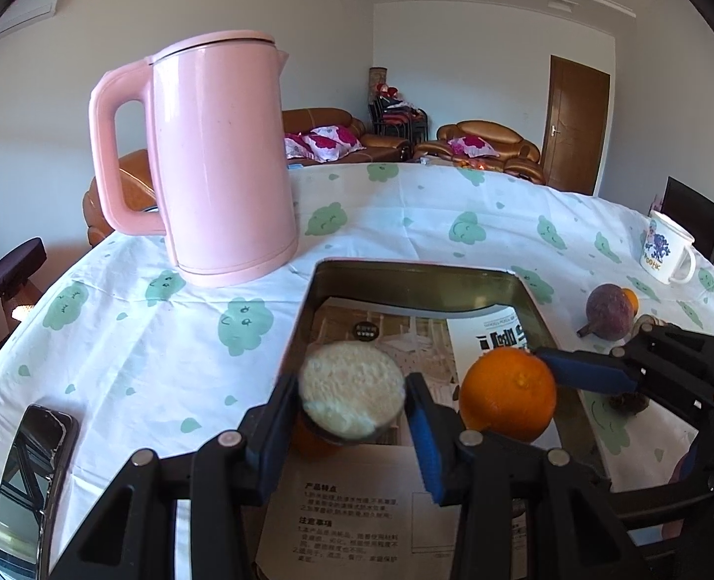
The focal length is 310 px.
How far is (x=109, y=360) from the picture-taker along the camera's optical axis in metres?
0.177

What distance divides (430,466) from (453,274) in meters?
0.155

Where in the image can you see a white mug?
(665, 248)

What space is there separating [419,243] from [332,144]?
2.570m

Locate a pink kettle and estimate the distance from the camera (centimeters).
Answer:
[221, 163], 21.8 centimeters

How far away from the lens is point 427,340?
0.680 ft

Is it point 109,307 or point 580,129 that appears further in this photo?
point 580,129

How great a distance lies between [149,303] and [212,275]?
6.9 cm

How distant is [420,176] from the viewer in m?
0.392

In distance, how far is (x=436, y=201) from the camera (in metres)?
0.379

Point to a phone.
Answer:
[28, 490]

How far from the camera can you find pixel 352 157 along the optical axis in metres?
2.595

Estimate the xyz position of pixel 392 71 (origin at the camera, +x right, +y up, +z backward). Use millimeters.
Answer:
(537, 3272, -3637)

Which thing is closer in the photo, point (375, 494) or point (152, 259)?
point (375, 494)

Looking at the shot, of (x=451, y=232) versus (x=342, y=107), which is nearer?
(x=451, y=232)

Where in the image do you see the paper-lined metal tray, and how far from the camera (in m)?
(408,271), 0.210 m

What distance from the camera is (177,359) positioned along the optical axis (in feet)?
0.610

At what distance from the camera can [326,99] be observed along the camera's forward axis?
3.170 meters

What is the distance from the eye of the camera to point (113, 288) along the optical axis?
240 millimetres

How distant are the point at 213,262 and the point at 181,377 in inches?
4.62

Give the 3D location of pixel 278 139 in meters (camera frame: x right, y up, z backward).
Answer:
(-0.072, 0.142, -0.251)
